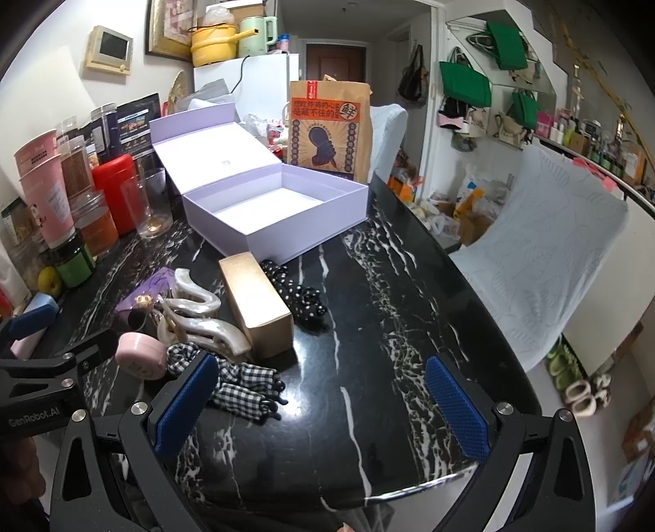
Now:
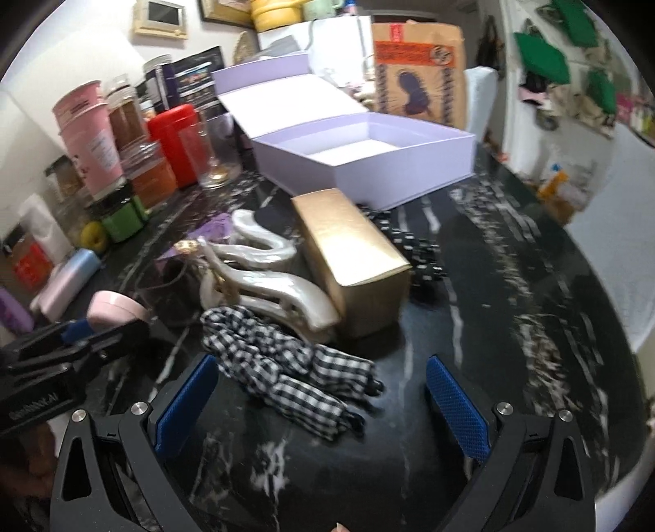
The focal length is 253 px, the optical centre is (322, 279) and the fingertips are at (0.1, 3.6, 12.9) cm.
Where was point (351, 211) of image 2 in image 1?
[257, 273]
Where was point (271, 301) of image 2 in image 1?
[207, 338]
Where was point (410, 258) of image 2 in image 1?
[300, 302]
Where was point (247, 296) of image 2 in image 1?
[191, 335]
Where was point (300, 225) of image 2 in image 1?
[223, 279]
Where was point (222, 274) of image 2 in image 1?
[174, 321]
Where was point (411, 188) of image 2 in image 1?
[311, 239]
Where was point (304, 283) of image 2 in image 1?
[227, 325]
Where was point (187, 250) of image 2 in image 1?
[145, 304]
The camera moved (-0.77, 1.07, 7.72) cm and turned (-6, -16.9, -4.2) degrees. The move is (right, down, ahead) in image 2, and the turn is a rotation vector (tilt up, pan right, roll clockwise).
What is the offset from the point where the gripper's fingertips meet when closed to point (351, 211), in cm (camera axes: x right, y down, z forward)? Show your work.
Same point in image 1: (257, 273)
Lens distortion: small
Corrected for the turn = (257, 273) rotated by (6, 16.9, 4.2) degrees = (334, 245)
Shift in y = 245 - 211 = 34 px
Pixels from centre = 245 - 279 = -34 px
Depth = (focal length * move down - pixels from centre * move ahead) / shift = (253 * 1.07 - (-34) * 7.72) / 34 = (270.71 - (-262.48)) / 34 = 533.19 / 34 = 15.7 cm
Right of the camera = (x - centre x) * depth / focal length = (351 - 322) * 15.7 / 253 = 1.8 cm
Down from the camera = (y - centre y) * depth / focal length = (211 - 279) * 15.7 / 253 = -4.2 cm
Offset = (right, down, depth) - fingertips = (1.8, -4.2, 15.7) - (0.1, 3.6, 12.9) = (1.7, -7.8, 2.8) cm
Would the fingertips close on that exact spot? no
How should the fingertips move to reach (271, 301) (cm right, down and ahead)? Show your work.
Same point in image 1: (207, 338)
Lens distortion: too large to triangulate
Estimated depth: about 14.0 cm
Right of the camera = (x - centre x) * depth / focal length = (271 - 322) * 14.0 / 253 = -2.8 cm
Down from the camera = (y - centre y) * depth / focal length = (301 - 279) * 14.0 / 253 = 1.2 cm
Offset = (right, down, depth) - fingertips = (-2.8, 1.2, 14.0) - (0.1, 3.6, 12.9) = (-2.9, -2.4, 1.1) cm
Would the fingertips close on that exact spot? no
